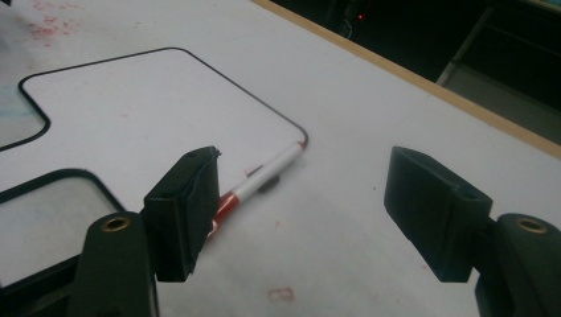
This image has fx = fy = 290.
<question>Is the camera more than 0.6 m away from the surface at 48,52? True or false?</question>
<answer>False</answer>
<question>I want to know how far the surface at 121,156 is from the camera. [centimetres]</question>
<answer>About 20.0 cm</answer>
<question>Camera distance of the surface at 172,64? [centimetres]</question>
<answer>About 30.5 cm</answer>
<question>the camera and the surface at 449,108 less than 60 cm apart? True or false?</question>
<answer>True</answer>
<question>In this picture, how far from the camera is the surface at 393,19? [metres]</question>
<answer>About 1.719 m</answer>
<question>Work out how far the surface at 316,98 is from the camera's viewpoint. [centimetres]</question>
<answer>About 32.0 cm</answer>
